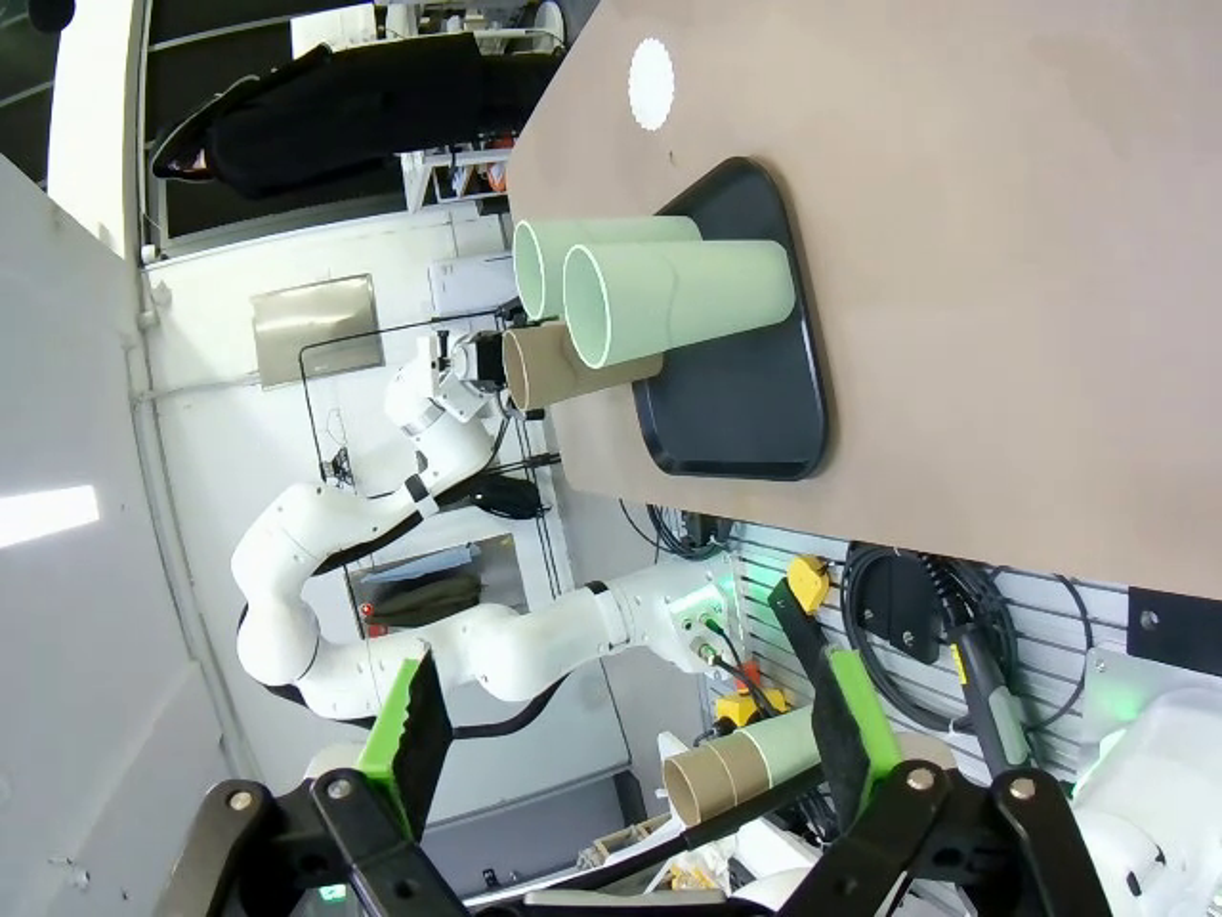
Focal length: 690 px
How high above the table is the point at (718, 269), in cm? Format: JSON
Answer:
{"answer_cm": 7.1}
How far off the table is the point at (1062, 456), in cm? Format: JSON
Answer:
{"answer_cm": 0.0}
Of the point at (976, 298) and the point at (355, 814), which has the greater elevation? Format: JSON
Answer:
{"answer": "point at (355, 814)"}
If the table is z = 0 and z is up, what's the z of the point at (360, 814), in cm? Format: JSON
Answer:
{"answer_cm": 34.1}
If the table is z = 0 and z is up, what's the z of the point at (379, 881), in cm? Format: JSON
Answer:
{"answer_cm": 34.0}
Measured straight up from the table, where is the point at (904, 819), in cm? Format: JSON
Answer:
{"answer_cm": 26.8}
